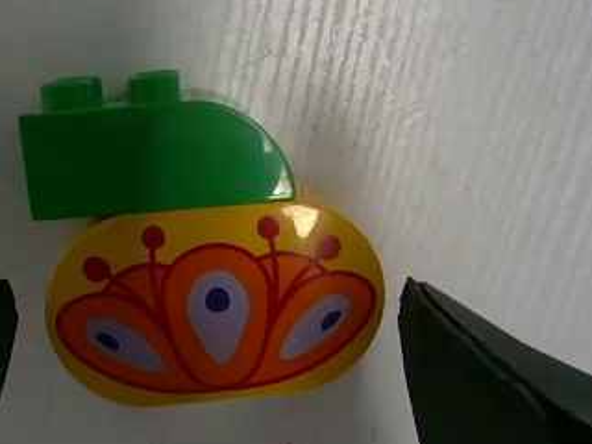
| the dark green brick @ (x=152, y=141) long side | 4.3 centimetres. |
